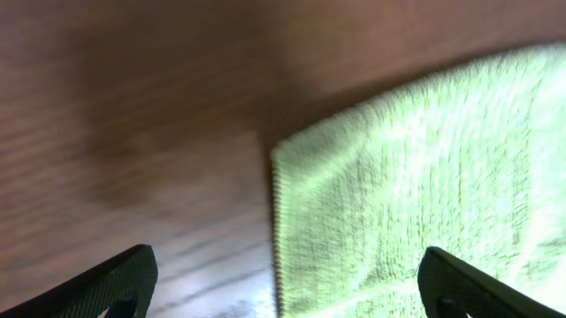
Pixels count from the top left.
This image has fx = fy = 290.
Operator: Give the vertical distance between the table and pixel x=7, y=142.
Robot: About 0.0 centimeters.
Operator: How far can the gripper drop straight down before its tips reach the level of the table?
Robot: About 6.0 centimeters.
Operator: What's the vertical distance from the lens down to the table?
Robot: About 14.9 centimeters.
